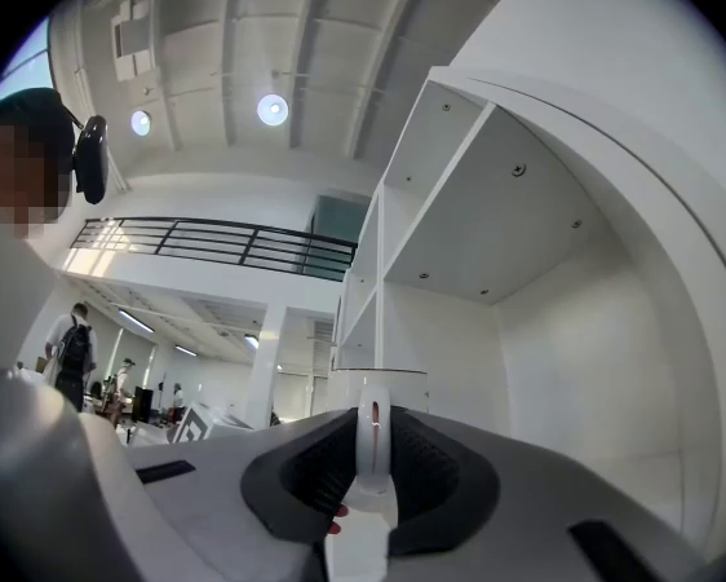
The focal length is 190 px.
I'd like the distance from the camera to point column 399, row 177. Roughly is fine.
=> I'd estimate 45 centimeters.
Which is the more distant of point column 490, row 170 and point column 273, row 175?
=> point column 273, row 175
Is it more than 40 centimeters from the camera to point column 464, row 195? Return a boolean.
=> false
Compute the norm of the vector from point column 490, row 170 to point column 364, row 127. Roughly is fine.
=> Just about 319 centimeters.
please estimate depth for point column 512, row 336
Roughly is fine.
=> 29 centimeters, roughly.
